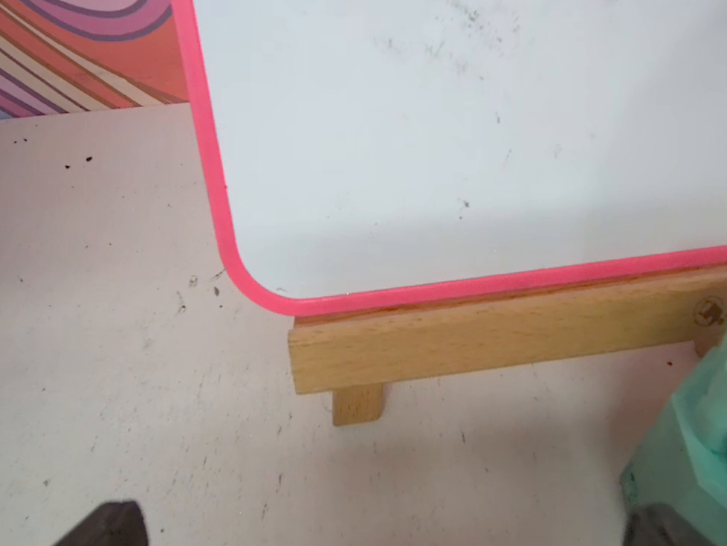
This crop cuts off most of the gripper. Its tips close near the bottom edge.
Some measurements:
**how much sideways and how much vertical for the gripper to target the glossy whiteboard at pixel column 553, row 34**
Approximately 5.0 centimetres to the right and 7.3 centimetres up.

**The wooden stand at pixel column 514, row 328, left or right of the fingertips, and how much?**
Close to 4.0 centimetres to the right.

**How far off is the wooden stand at pixel column 514, row 328 from whoever took this picture?**
It's roughly 17.1 centimetres from the lens.

